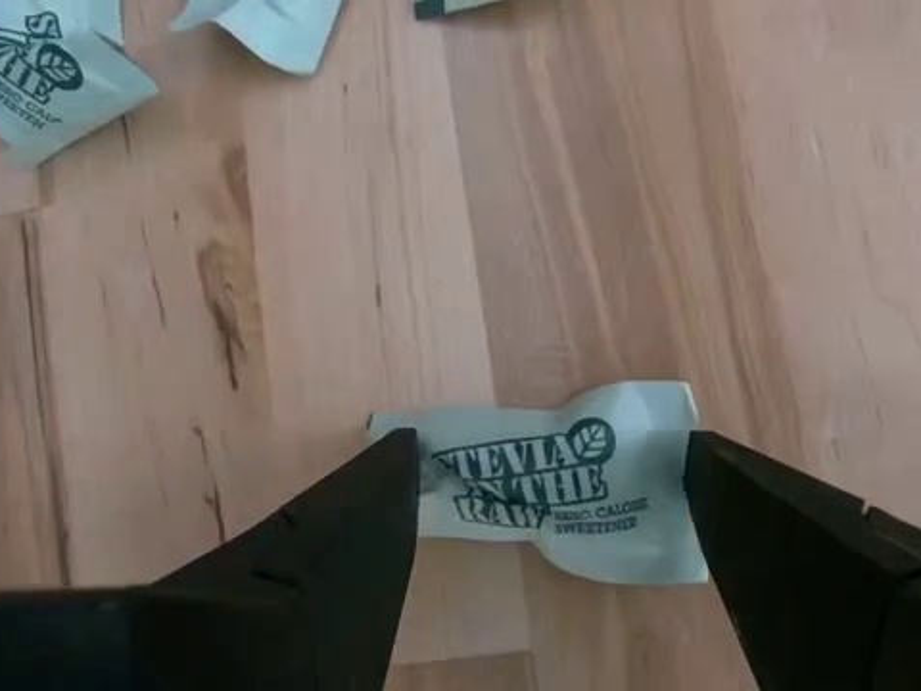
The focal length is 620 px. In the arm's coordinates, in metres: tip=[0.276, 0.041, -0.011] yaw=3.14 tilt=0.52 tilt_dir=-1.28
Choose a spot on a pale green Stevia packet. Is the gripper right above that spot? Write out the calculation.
Pale green Stevia packet: pixel (283, 27)
Going straight down, the gripper lands at: (566, 451)
Offset right in the picture ≈ -0.059 m
Offset up in the picture ≈ 0.090 m
Picture right, in the arm's axes = (cos(yaw), sin(yaw)) = (cos(3.14), sin(3.14)) = (-1.000, 0.002)
Picture up, in the arm's axes = (-sin(yaw), cos(yaw)) = (-0.002, -1.000)
Move = offset right × picture right + offset up × picture up = -0.059 × (-1.000, 0.002) + 0.090 × (-0.002, -1.000) = (0.059, -0.090) m
Target = tip + move = (0.276, 0.041) + (0.059, -0.090) = (0.335, -0.049) m
Distance to move = √(0.059² + (-0.090)²) = 0.108 m
Lined up (within 0.02 m)? 0.108 ≥ 0.02, so no
